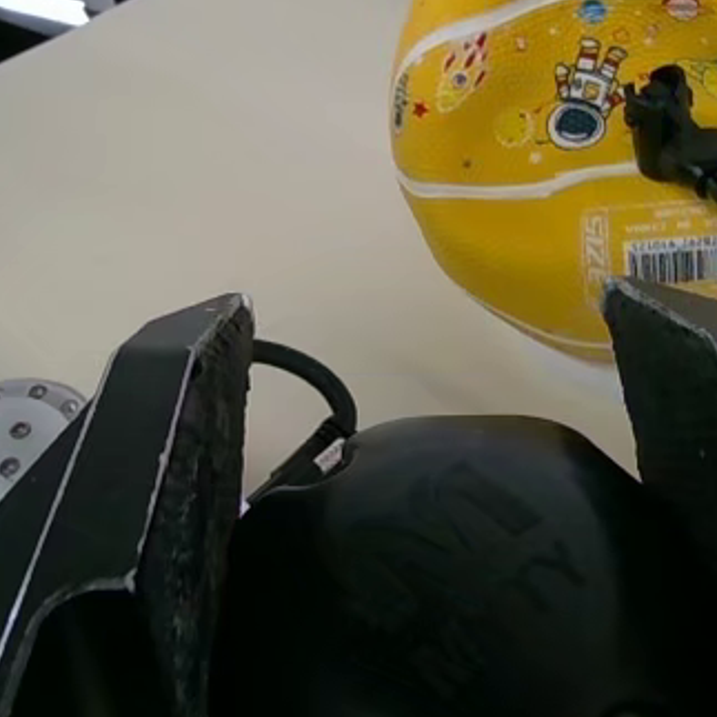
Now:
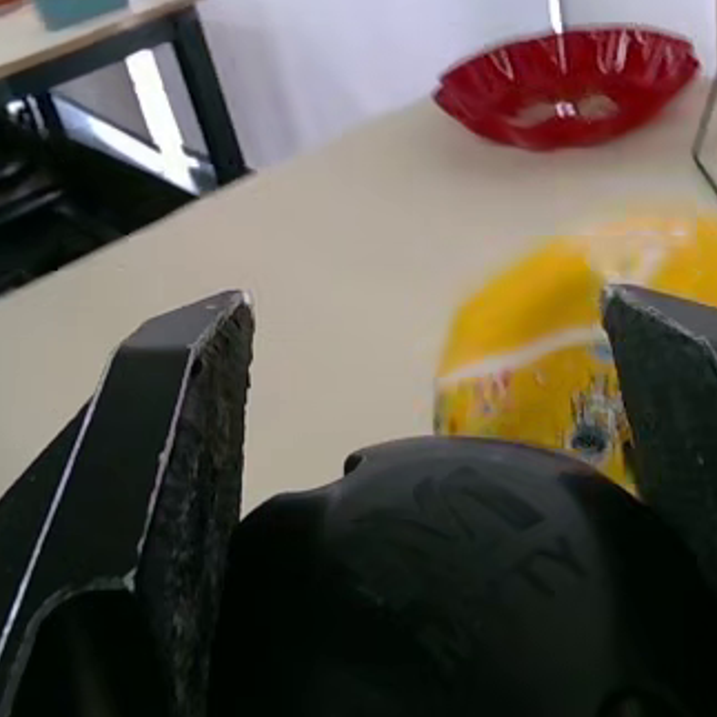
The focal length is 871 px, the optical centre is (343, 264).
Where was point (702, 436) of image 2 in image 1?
on the gripper
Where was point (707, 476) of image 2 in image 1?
on the gripper
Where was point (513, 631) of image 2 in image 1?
on the gripper
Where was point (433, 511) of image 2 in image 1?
on the gripper
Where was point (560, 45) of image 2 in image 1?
out of view
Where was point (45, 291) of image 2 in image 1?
out of view
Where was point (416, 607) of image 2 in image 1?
on the gripper
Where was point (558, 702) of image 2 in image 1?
on the gripper
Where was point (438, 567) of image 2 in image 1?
on the gripper
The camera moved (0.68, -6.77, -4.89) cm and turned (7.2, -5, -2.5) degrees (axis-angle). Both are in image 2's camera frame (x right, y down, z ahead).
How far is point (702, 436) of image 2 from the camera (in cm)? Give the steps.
Match in image 1: it moves with the camera, so can't triangulate
Depth by eye ≈ 7.4 cm
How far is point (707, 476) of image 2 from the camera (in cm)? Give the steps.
Match in image 1: it moves with the camera, so can't triangulate
Depth by eye ≈ 7.3 cm
